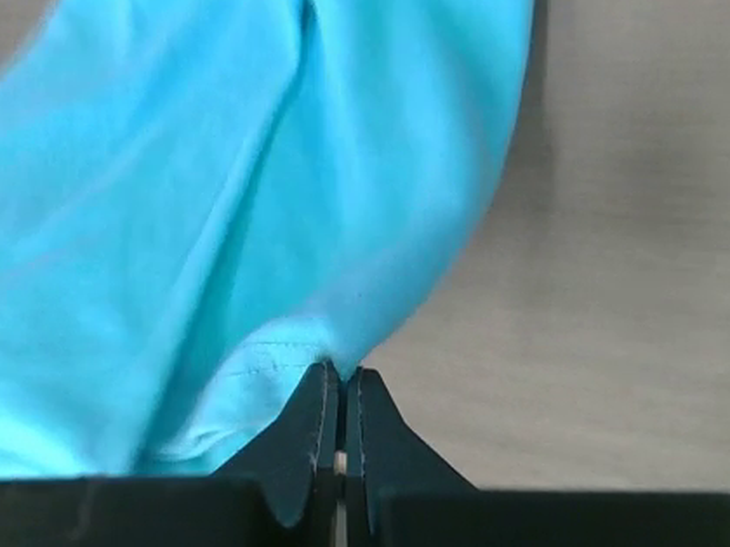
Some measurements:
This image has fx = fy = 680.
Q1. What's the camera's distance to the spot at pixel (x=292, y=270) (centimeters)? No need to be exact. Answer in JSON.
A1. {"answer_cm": 23}

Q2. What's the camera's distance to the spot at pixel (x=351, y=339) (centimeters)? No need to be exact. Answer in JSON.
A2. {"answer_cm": 16}

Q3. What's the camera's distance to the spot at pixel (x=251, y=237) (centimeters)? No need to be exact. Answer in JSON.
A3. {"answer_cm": 24}

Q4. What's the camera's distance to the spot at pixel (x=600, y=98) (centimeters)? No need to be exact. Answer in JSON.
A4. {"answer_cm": 22}

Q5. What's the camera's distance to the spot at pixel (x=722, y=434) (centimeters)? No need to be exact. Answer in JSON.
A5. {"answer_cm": 23}

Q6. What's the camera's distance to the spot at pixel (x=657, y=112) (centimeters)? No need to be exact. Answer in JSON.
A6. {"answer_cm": 22}

